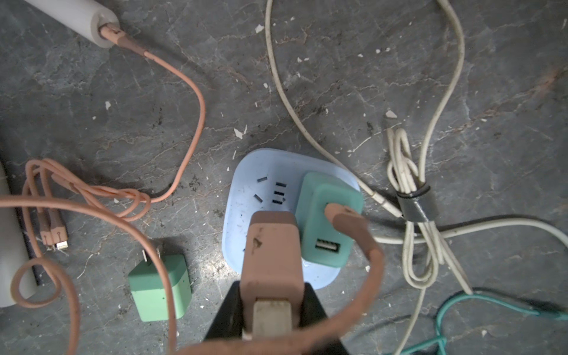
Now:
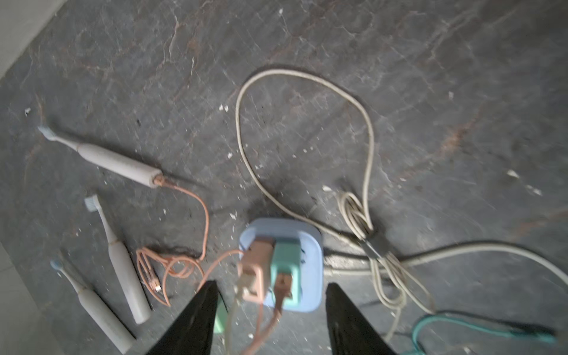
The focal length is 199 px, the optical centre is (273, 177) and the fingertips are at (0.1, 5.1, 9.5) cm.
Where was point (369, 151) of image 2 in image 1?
[455, 71]
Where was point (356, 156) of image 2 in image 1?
[440, 75]
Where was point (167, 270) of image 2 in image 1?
[92, 208]
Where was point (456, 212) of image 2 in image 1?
[524, 171]
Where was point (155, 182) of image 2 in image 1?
[103, 33]
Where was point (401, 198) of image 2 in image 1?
[475, 144]
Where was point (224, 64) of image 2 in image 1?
out of view
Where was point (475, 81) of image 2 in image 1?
out of view
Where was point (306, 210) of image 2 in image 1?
[353, 142]
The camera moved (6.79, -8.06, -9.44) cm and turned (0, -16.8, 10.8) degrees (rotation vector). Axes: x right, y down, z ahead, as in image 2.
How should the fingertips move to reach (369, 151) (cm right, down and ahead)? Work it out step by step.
Match in image 1: (455, 71)
Lens distortion: small
Without the rotation = (455, 71) rotated by (0, 16.8, -10.8) degrees = (567, -25)
Shift in x = 567 − 369 = 198 px
Pixels from centre = 567 − 273 = 294 px
Depth = (focal length × move right − pixels from centre × move ahead) / shift = (199 × 6.79 − 294 × (-9.44)) / 198 = (1351.21 − (-2775.36)) / 198 = 4126.57 / 198 = 20.8 cm
Right of the camera = (x − centre x) × depth / focal length = (369 − 273) × 20.8 / 199 = 10.0 cm
Down from the camera = (y − centre y) × depth / focal length = (151 − 177) × 20.8 / 199 = -2.7 cm
Offset = (right, down, depth) − fingertips = (10.0, -2.7, 20.8) − (0.1, 5.1, 9.5) = (9.9, -7.8, 11.3) cm
Is that point where the fingertips would close? no
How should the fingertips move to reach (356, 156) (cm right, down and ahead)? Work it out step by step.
Match in image 1: (440, 75)
Lens distortion: small
Without the rotation = (440, 75) rotated by (0, 16.8, -10.8) degrees = (540, -10)
Shift in x = 540 − 356 = 184 px
Pixels from centre = 540 − 273 = 267 px
Depth = (focal length × move right − pixels from centre × move ahead) / shift = (199 × 6.79 − 267 × (-9.44)) / 184 = (1351.21 − (-2520.48)) / 184 = 3871.69 / 184 = 21.0 cm
Right of the camera = (x − centre x) × depth / focal length = (356 − 273) × 21.0 / 199 = 8.8 cm
Down from the camera = (y − centre y) × depth / focal length = (156 − 177) × 21.0 / 199 = -2.2 cm
Offset = (right, down, depth) − fingertips = (8.8, -2.2, 21.0) − (0.1, 5.1, 9.5) = (8.7, -7.3, 11.5) cm
Is that point where the fingertips would close? no
